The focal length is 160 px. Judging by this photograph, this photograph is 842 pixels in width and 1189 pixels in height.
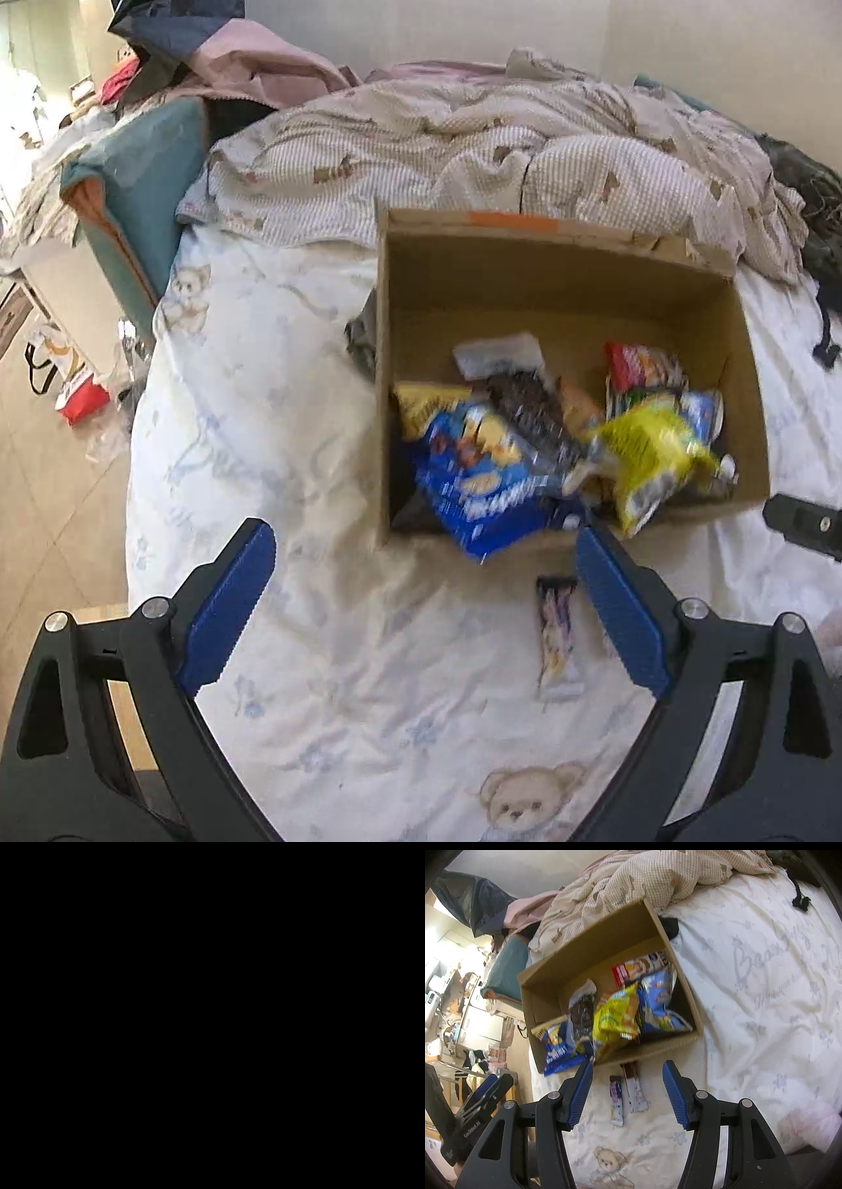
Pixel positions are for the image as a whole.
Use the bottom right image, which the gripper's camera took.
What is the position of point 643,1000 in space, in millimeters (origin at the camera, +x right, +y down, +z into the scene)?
(22, -29, 207)

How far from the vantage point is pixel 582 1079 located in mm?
95

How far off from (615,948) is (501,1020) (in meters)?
2.862

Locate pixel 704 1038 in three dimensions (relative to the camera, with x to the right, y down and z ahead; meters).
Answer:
(0.109, 0.022, 0.208)

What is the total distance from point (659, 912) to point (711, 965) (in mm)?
211

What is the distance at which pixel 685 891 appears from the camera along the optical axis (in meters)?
0.272

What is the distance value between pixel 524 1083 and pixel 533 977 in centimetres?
152.3

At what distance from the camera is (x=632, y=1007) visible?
0.202m

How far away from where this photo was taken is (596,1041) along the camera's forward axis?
179mm

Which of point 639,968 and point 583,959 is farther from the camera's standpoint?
point 583,959

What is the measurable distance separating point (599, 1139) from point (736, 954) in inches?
15.80

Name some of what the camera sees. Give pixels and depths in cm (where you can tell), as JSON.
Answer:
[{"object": "box", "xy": [667, 1044], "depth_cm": 17.2}, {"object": "bed", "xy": [764, 980]}]

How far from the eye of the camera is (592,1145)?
0.780 feet

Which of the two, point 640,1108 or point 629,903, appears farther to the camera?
point 640,1108

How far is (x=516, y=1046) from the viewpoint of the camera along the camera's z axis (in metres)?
1.603

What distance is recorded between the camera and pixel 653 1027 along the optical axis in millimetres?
203

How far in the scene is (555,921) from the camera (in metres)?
0.533

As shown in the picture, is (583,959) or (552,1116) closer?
(552,1116)
